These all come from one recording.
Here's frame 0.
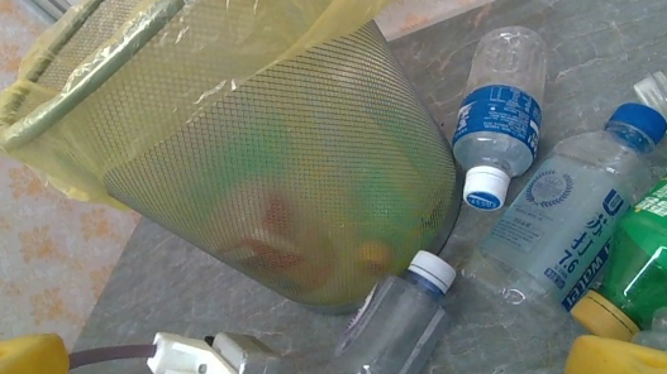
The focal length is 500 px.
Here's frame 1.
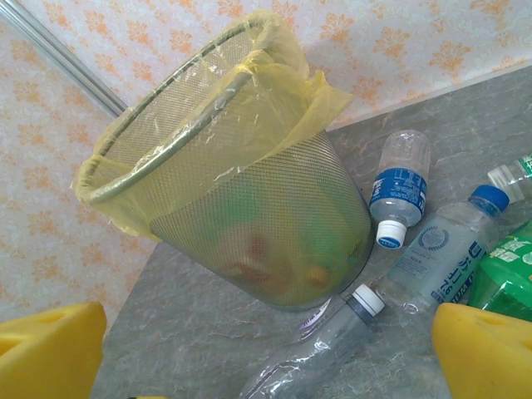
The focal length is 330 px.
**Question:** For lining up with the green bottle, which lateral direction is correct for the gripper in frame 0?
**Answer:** right

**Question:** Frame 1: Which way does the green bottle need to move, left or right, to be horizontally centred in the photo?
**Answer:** left

